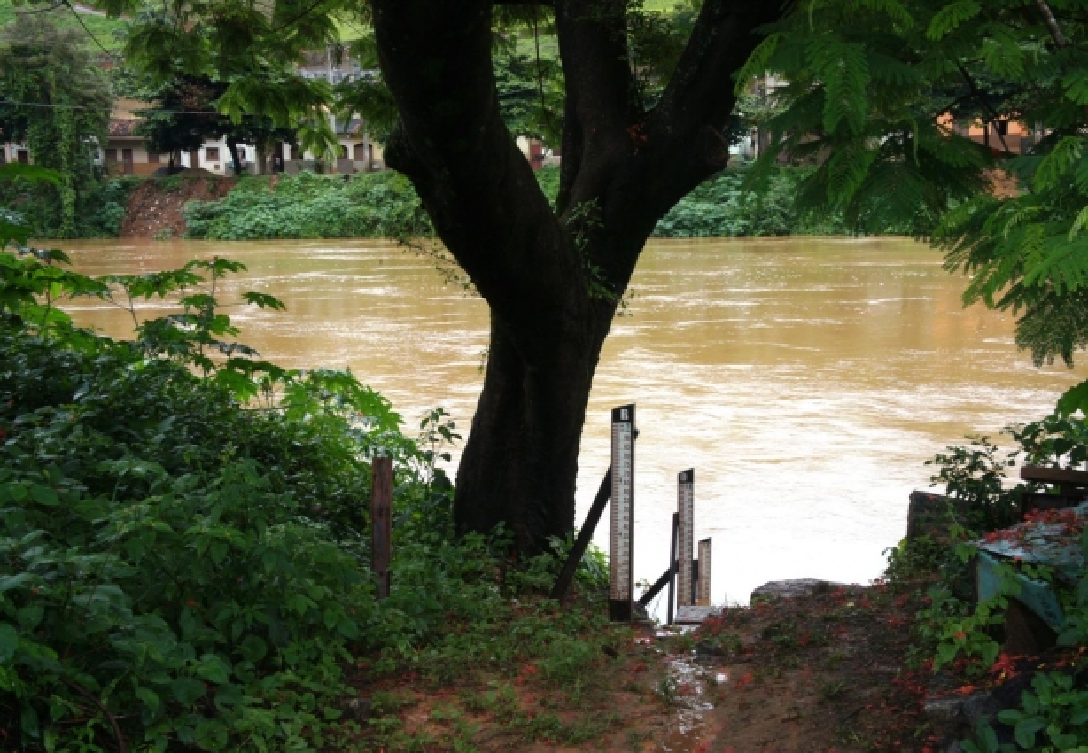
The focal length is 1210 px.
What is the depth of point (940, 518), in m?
5.977
